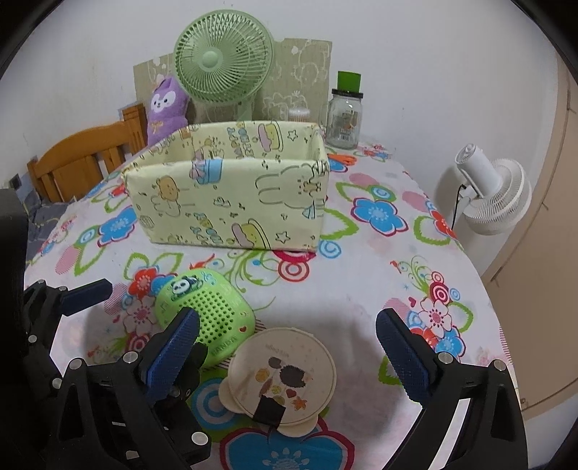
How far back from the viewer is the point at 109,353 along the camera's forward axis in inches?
5.23

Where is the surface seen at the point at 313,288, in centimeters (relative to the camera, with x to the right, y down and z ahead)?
(2.3, 3.6, 19.5)

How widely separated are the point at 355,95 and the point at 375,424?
1.733 ft

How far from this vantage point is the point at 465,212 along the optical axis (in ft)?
1.706

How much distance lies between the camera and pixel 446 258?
22.3 centimetres

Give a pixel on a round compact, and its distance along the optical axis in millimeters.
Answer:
(284, 376), 131 millimeters

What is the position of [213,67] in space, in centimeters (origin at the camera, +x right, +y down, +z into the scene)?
(-13.5, -32.8, 28.8)

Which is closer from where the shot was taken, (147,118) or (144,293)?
(144,293)

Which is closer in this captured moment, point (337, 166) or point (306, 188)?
point (306, 188)

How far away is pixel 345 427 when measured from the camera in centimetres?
10.9

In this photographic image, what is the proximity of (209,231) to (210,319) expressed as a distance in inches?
3.44

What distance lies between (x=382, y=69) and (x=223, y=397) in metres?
0.727

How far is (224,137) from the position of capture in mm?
277

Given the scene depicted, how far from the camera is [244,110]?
0.434 m

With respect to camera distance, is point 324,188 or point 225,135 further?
point 225,135

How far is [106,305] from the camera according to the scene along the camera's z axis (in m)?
0.167

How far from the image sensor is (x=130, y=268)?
0.204m

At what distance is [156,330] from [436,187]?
2.868 ft
